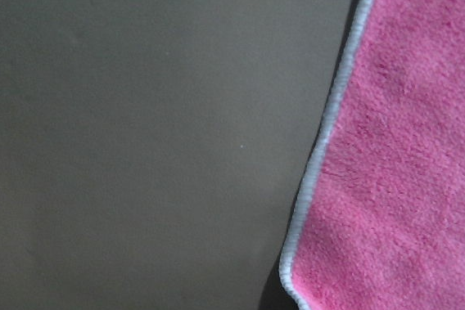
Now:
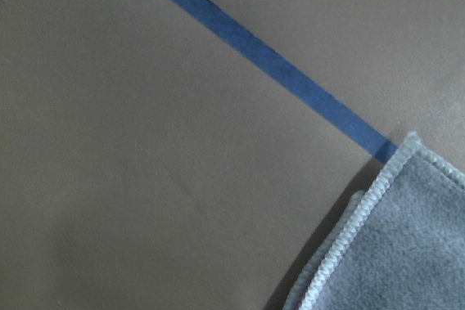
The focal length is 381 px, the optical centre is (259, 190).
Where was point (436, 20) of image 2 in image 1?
out of view
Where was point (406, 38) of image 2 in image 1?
out of view
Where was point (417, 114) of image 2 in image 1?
out of view
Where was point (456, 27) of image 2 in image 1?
out of view
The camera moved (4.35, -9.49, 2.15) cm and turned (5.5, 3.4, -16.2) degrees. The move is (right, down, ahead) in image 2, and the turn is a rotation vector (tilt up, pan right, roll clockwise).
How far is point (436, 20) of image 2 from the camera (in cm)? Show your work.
Same point in image 1: out of view, so can't triangulate
Depth by eye ≈ 17.7 cm
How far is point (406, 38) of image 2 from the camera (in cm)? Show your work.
Same point in image 1: out of view, so can't triangulate
Depth by eye ≈ 17.5 cm
